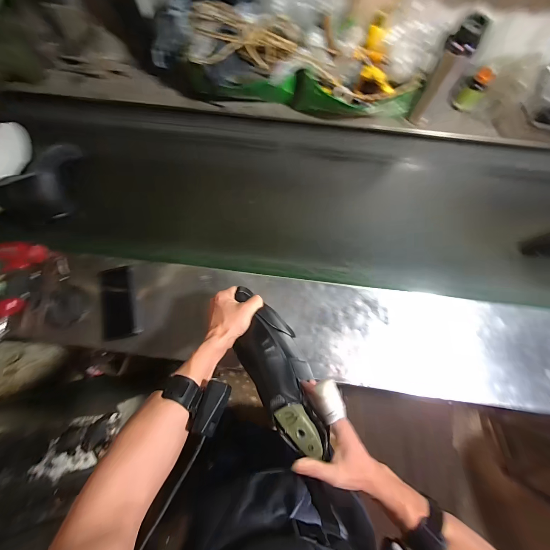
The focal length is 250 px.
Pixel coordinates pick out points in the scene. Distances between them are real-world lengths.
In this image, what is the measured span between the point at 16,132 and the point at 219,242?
0.71 m

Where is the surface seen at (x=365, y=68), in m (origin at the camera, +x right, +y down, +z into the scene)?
(0.229, -0.523, 0.641)

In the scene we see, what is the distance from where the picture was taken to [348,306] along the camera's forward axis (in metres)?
0.60

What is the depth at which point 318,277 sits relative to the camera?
64.7 centimetres

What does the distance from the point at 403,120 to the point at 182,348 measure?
2.908ft

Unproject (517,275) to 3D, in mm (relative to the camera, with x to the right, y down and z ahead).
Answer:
(711, 1, 743)

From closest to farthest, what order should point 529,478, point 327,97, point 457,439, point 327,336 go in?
point 327,336
point 327,97
point 529,478
point 457,439

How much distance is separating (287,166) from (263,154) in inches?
3.65

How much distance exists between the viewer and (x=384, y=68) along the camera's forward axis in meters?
0.67

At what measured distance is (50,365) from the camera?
105.3 centimetres

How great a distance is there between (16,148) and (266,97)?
0.78 metres

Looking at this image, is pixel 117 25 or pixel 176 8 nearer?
pixel 176 8

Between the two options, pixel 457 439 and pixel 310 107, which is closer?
pixel 310 107

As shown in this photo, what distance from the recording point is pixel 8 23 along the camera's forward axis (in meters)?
0.62

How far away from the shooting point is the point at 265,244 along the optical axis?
704mm

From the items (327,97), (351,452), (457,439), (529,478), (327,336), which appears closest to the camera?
(351,452)

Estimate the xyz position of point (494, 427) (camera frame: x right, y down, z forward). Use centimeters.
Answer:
(96.8, 67.4, 111.9)

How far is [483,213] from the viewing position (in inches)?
44.68

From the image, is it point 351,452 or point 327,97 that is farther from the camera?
point 327,97

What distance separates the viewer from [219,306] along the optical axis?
0.44 meters

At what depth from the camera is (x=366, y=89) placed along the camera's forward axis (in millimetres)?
663

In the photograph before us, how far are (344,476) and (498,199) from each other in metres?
1.24

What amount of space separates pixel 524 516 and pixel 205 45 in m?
2.02
